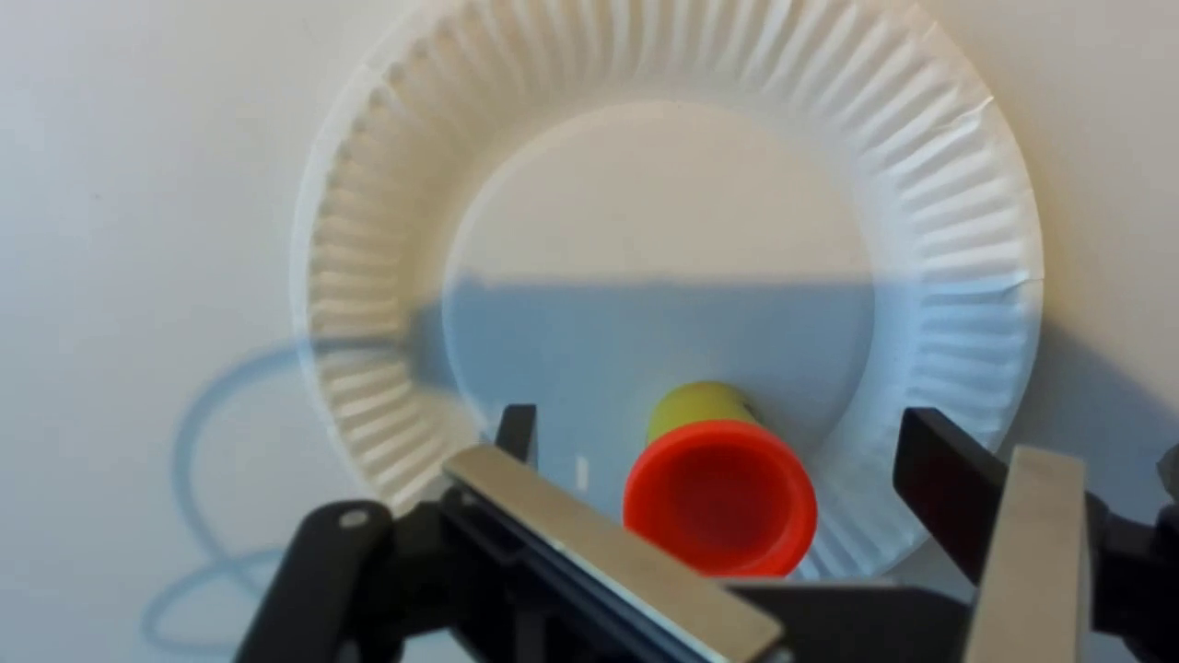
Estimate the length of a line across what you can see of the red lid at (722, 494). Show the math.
Physical size: about 4.9 cm
Edge pixels: (647, 448), (808, 547)
Apparent size = sqrt((808 - 647)^2 + (547 - 448)^2) = 189 px
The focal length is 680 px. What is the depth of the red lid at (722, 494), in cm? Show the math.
Distance = focal length * physical size / apparent size = 680 * 4.9 / 189 = 17.6 cm
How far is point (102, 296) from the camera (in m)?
0.24
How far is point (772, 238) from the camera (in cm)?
20.7
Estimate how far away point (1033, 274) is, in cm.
19.0
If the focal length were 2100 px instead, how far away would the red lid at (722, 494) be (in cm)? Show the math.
Distance = focal length * physical size / apparent size = 2100 * 4.9 / 189 = 54.4 cm
